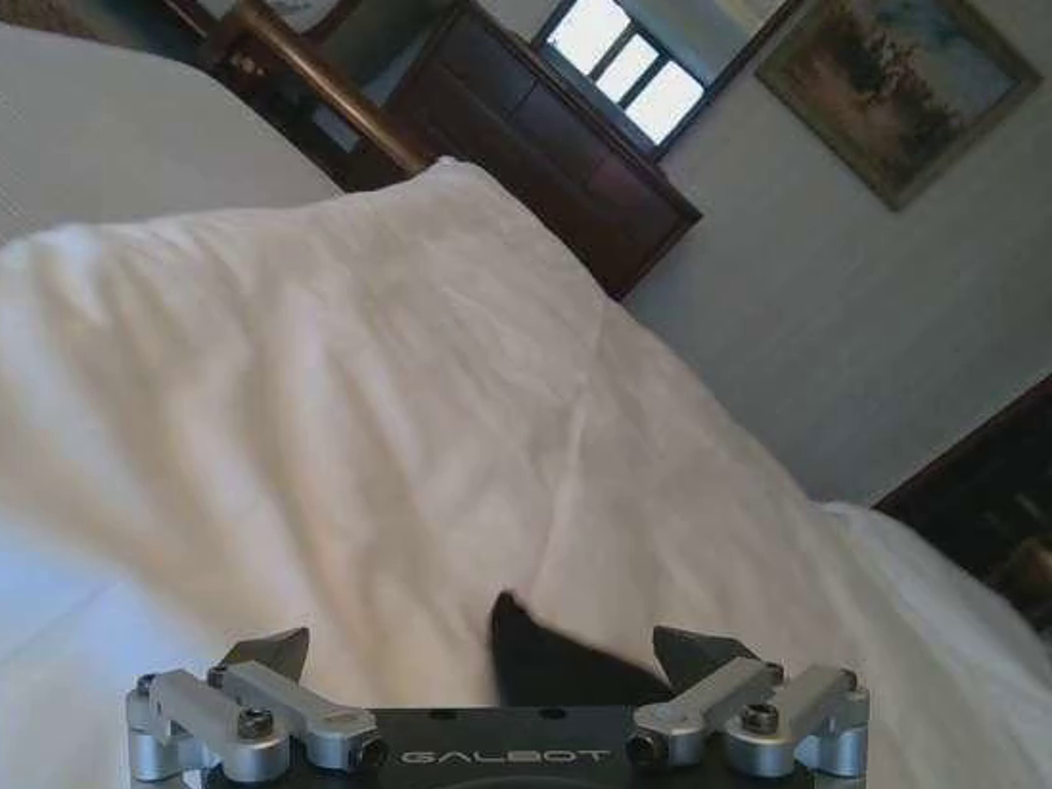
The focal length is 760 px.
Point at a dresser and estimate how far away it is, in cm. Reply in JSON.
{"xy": [480, 96], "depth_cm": 269.5}
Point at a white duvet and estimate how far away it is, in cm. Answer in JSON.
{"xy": [125, 450], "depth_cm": 25.1}
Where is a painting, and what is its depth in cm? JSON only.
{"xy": [901, 81], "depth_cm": 283.1}
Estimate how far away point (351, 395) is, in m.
0.398
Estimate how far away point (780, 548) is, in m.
0.835
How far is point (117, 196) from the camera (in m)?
0.779
